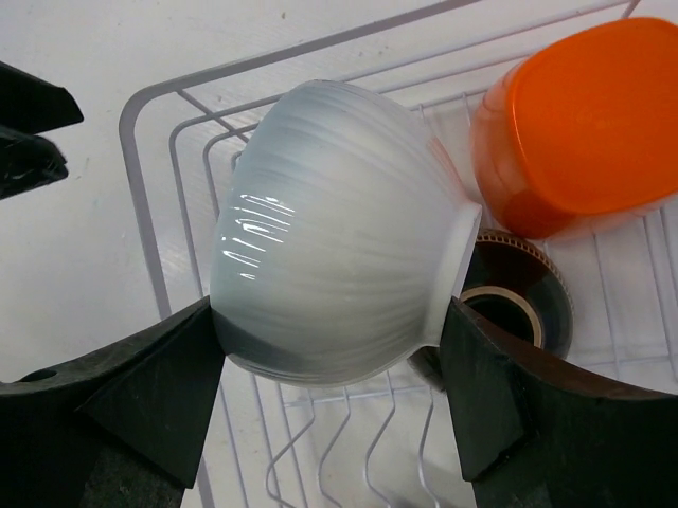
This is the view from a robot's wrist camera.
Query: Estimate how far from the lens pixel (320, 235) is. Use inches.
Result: 4.4 in.
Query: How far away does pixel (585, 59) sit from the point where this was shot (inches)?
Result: 7.4 in.
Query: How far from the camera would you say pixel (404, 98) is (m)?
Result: 0.302 m.
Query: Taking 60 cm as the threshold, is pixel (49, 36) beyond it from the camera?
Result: No.
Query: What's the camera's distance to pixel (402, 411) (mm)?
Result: 318 mm.
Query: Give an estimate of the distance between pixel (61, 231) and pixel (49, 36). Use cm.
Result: 16.8 cm.
